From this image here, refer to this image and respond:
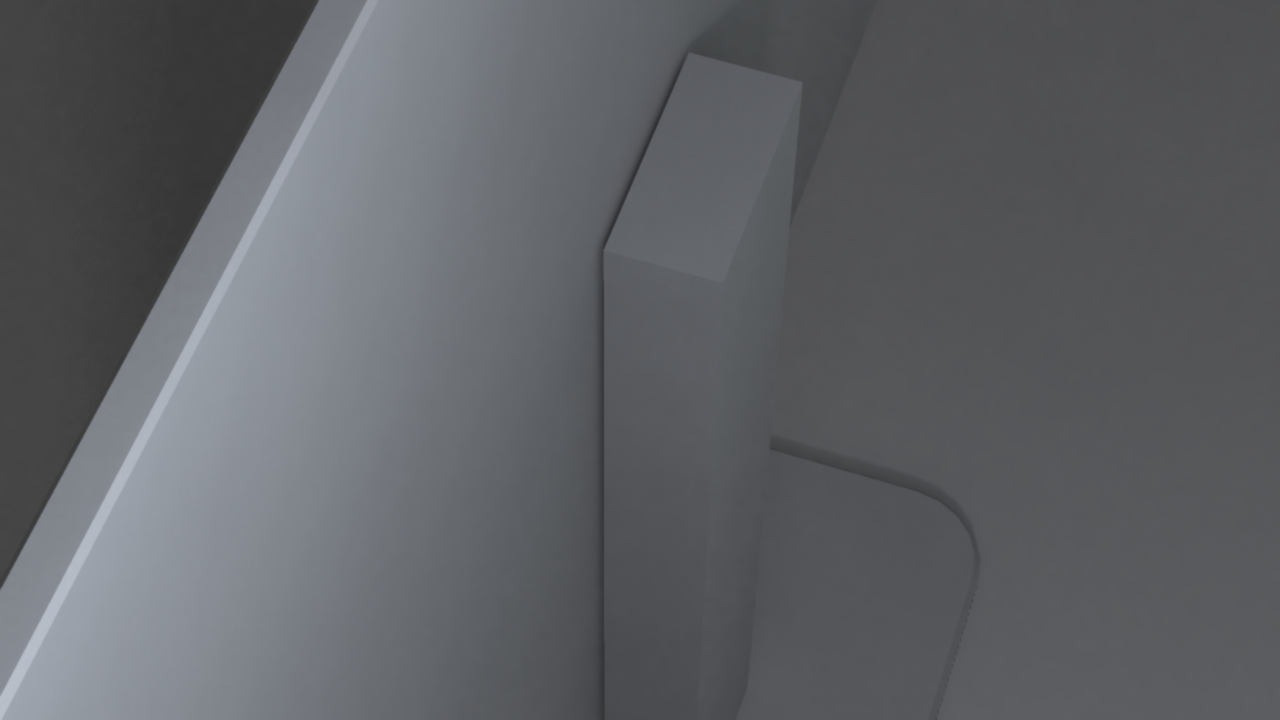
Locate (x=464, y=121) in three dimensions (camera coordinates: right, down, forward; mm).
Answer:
(-27, -37, 421)

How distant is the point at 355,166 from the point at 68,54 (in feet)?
1.947

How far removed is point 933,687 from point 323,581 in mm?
405

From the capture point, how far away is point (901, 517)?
82.5 cm

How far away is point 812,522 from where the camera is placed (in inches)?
32.45

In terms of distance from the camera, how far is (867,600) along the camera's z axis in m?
0.809

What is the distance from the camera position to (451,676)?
20.59 inches

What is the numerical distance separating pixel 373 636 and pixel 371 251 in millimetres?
89

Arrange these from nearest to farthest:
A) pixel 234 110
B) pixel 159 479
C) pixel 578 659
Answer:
pixel 159 479
pixel 578 659
pixel 234 110

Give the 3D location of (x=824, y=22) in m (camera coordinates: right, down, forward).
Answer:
(0.052, -0.095, 0.763)

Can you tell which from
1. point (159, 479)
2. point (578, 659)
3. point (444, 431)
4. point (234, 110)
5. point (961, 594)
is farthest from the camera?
point (234, 110)

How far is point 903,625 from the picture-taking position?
0.804m

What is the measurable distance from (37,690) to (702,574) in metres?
0.336

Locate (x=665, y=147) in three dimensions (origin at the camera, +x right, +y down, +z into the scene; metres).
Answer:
(0.005, -0.044, 0.560)

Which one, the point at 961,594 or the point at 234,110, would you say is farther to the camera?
the point at 234,110

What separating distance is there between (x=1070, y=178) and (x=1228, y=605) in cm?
16.7

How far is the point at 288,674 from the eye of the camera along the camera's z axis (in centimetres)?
41.0

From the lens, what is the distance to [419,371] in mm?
436

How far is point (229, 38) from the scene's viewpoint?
3.098ft

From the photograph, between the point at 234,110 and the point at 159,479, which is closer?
the point at 159,479

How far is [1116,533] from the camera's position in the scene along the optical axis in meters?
0.835

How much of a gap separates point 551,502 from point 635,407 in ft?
0.101

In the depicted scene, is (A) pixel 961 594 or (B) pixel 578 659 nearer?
(B) pixel 578 659
